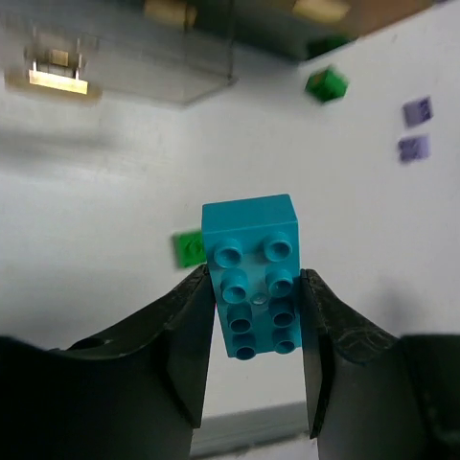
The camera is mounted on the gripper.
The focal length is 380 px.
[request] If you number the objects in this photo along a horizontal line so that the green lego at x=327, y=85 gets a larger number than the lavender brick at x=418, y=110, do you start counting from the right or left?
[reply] right
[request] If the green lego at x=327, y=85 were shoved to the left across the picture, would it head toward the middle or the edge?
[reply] the middle
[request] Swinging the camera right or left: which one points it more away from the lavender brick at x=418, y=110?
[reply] left
